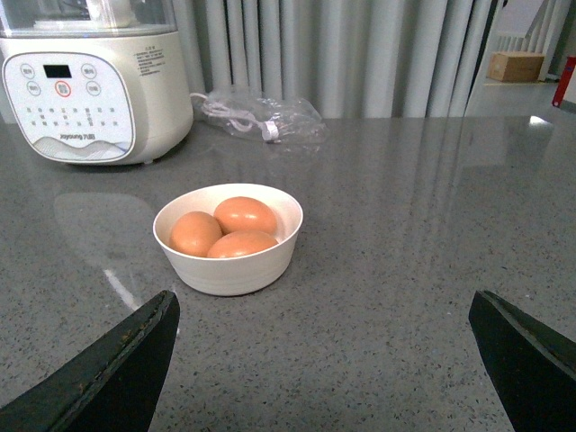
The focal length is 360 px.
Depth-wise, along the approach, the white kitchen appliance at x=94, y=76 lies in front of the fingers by 362mm.
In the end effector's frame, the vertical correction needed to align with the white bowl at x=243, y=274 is 92mm down.
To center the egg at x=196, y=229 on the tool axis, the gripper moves 81mm left and 78mm down.
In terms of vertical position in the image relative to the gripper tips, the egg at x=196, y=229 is further up.
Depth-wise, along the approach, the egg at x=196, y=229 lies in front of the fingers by 164mm.
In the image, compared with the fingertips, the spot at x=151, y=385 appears lower.
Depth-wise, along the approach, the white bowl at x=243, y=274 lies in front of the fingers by 126mm.
